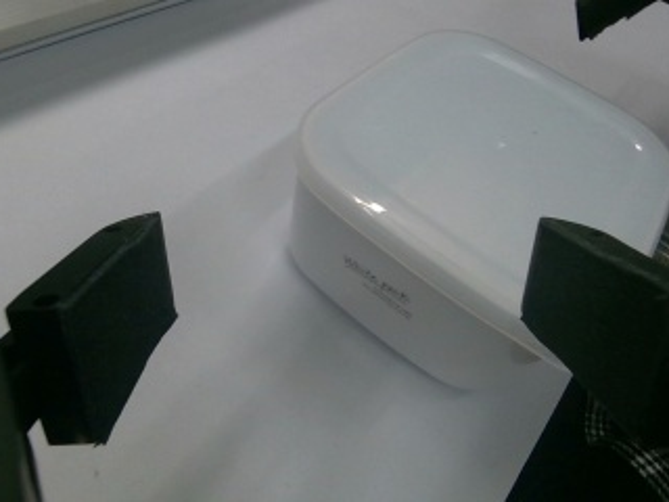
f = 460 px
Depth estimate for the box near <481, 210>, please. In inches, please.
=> Roughly 5.7 inches
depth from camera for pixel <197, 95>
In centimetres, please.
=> Roughly 24.2 centimetres
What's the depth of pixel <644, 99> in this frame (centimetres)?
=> Roughly 33.6 centimetres
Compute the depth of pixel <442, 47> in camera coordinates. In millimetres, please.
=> Roughly 190 millimetres
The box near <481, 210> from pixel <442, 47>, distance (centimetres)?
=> Roughly 8.5 centimetres
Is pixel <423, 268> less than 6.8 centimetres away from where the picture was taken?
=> No
